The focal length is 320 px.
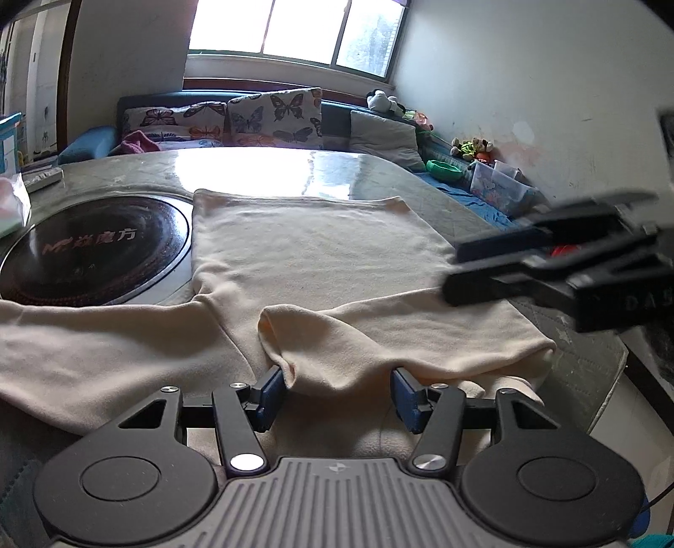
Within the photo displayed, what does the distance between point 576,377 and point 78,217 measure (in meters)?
0.57

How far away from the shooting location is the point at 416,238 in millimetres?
365

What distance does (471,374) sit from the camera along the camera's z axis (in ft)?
0.60

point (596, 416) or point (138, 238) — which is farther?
point (138, 238)

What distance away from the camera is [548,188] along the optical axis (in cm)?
171.5

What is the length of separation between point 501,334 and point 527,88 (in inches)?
94.51

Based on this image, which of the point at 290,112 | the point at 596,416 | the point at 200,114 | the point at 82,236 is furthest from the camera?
the point at 290,112

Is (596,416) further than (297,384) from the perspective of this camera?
Yes

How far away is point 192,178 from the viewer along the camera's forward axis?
397mm

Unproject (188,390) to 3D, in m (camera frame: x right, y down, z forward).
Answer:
(-0.079, 0.049, 0.146)

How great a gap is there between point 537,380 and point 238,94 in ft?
6.74

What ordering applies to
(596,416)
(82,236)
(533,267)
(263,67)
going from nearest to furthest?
(533,267)
(596,416)
(82,236)
(263,67)

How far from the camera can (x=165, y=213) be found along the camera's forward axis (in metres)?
0.31

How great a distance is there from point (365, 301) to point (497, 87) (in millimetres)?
2563

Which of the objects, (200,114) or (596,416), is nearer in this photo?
(596,416)

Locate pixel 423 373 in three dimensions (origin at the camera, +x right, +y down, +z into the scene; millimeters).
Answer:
(48, 44, 172)

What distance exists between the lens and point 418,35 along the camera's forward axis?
2234mm

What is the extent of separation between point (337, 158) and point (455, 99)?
229.3cm

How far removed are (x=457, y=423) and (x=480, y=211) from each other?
1881 mm

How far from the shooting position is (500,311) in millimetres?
258

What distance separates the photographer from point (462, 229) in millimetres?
454

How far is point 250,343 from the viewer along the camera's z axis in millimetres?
179

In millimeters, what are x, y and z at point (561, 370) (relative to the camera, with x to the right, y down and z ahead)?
(212, 70, 240)
